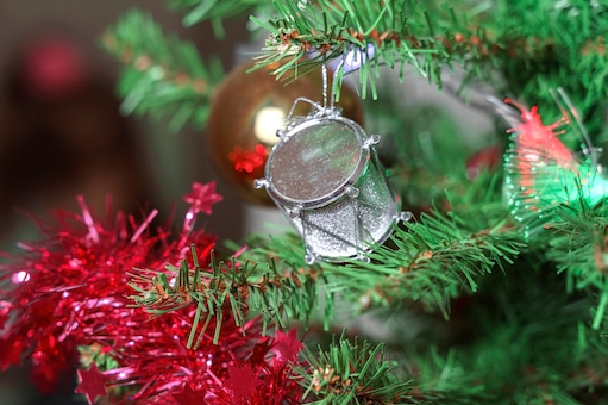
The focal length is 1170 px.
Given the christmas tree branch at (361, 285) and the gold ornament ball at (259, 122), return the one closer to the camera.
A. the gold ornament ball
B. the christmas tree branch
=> B
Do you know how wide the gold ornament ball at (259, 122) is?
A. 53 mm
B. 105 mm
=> A
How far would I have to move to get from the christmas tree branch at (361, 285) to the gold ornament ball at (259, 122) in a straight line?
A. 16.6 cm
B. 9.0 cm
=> B
